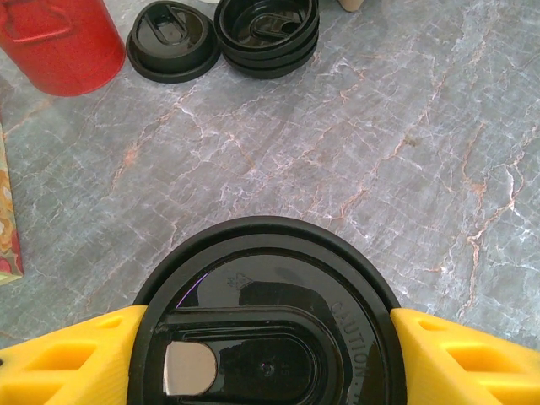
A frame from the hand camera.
If the robot shifts sideways to the camera's right, does it go away from or toward the red cup? away from
Approaching the red cup to sweep it over to the round black lid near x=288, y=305: come at it from the right or left, in camera terms? left
If the two objects were actually the same size, which would look bigger in the image, the red cup or the round black lid? the round black lid
